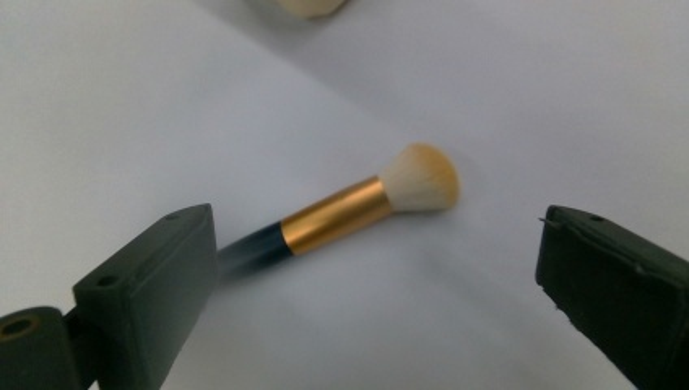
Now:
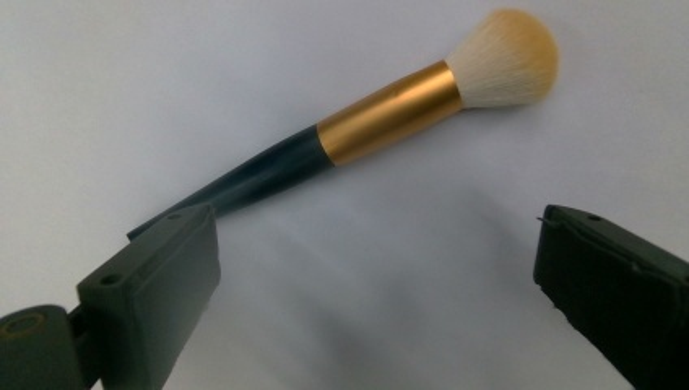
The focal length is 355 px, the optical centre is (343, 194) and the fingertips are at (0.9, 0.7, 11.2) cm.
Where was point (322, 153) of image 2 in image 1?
[283, 243]
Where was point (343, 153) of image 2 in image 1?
[300, 244]
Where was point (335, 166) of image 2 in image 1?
[294, 255]
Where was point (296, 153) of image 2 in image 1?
[263, 242]
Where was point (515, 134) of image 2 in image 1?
[437, 232]
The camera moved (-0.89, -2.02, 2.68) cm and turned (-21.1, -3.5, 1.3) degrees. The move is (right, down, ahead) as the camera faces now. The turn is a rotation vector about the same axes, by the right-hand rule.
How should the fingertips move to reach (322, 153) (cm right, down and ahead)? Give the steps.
Match in image 1: (283, 243)
Lens distortion: small
With the camera's turn undone = (283, 243) rotated by (21.1, 3.5, -1.3) degrees = (304, 112)
Parallax in y = 112 - 153 = -41 px
Pixels from centre = 112 - 194 = -82 px
Depth = (focal length × move down - pixels from centre × move ahead) / parallax = (355 × (-2.02) - (-82) × 2.68) / (-41) = (-717.1 - (-219.76)) / (-41) = -497.34 / (-41) = 12.1 cm
Right of the camera = (x - centre x) × depth / focal length = (322 - 343) × 12.1 / 355 = -0.7 cm
Down from the camera = (y - centre y) × depth / focal length = (153 - 194) × 12.1 / 355 = -1.4 cm
Offset = (right, down, depth) - fingertips = (-0.7, -1.4, 12.1) - (0.9, 0.7, 11.2) = (-1.6, -2.1, 0.9) cm
If I closed now, would that point be between the fingertips? maybe
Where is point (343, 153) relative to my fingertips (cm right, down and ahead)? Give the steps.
Match in image 1: (300, 244)
Lens distortion: small
With the camera's turn undone = (300, 244) rotated by (21.1, 3.5, -1.3) degrees = (321, 112)
Parallax in y = 112 - 153 = -41 px
Pixels from centre = 112 - 194 = -82 px
Depth = (focal length × move down - pixels from centre × move ahead) / parallax = (355 × (-2.02) - (-82) × 2.68) / (-41) = (-717.1 - (-219.76)) / (-41) = -497.34 / (-41) = 12.1 cm
Right of the camera = (x - centre x) × depth / focal length = (343 - 343) × 12.1 / 355 = 0.0 cm
Down from the camera = (y - centre y) × depth / focal length = (153 - 194) × 12.1 / 355 = -1.4 cm
Offset = (right, down, depth) - fingertips = (0.0, -1.4, 12.1) - (0.9, 0.7, 11.2) = (-0.9, -2.1, 0.9) cm
If I closed now, would that point be between the fingertips? maybe
